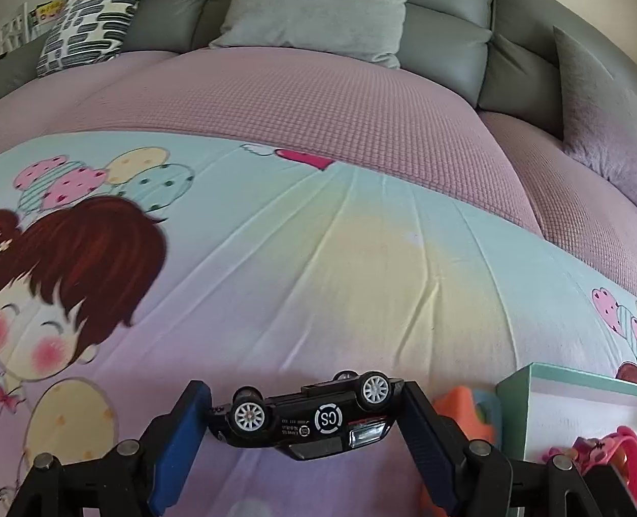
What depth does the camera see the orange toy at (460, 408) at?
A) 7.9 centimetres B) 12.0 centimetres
B) 12.0 centimetres
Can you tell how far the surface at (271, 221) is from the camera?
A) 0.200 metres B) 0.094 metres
A) 0.200 metres
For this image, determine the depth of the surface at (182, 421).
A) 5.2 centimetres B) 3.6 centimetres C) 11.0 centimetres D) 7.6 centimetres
D) 7.6 centimetres
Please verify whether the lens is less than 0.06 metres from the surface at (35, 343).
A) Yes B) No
B) No
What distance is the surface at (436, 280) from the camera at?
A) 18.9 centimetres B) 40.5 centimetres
A) 18.9 centimetres
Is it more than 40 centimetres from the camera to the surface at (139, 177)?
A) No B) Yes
A) No
